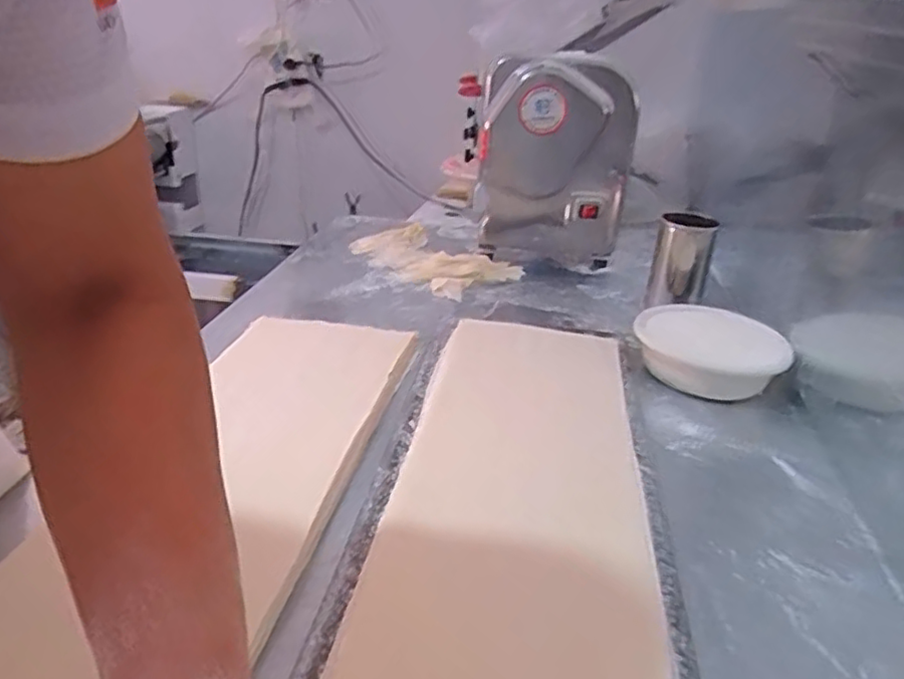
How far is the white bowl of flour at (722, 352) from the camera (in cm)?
88.9
